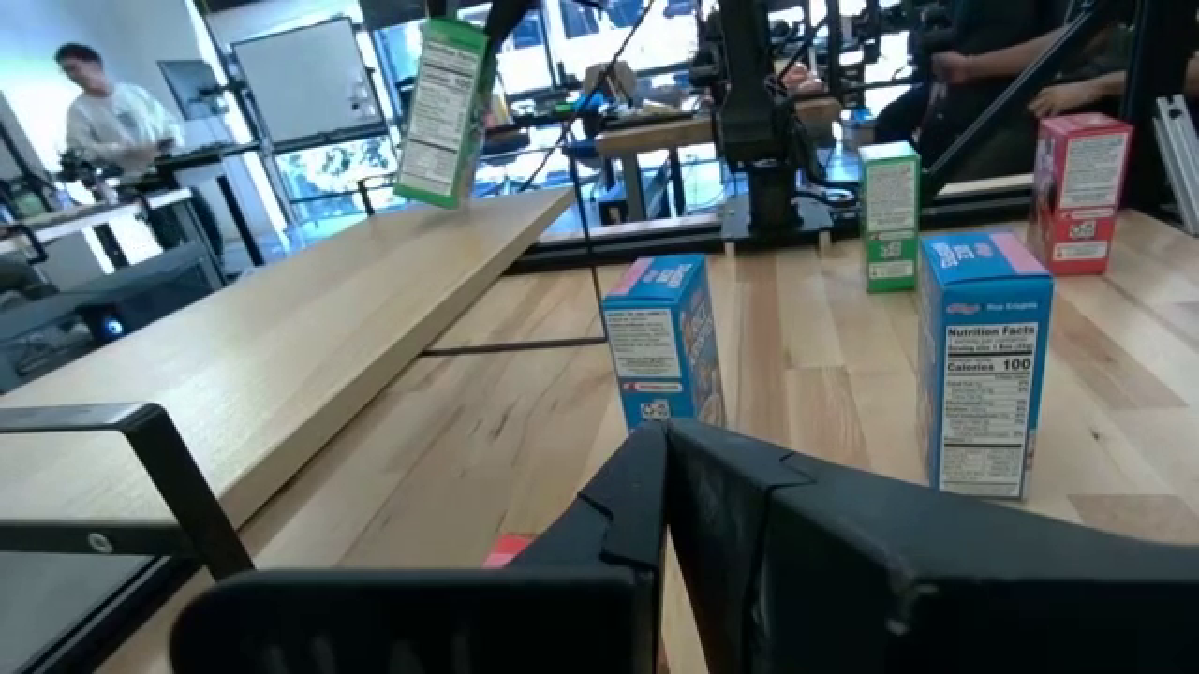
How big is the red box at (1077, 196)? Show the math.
Actual size ≈ 12.9 cm
Opposite edges: (1067, 273), (1088, 114)
Apparent size = √((1088 - 1067)² + (273 - 114)²) = 160 px
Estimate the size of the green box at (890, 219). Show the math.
Actual size ≈ 13.0 cm
Opposite edges: (890, 143), (890, 291)
Apparent size = 291 - 143 = 148 px
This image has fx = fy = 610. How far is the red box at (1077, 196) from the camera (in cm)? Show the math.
Distance = focal length · actual size / apparent size = 610 · 12.9 / 160 = 49.2 cm
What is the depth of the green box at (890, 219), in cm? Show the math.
Distance = focal length · actual size / apparent size = 610 · 13.0 / 148 = 53.6 cm
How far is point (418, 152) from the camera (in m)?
0.435
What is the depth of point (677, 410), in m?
0.340
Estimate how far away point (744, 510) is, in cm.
6.6
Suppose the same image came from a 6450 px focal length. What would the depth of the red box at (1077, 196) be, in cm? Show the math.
Distance = focal length · actual size / apparent size = 6450 · 12.9 / 160 = 520.0 cm
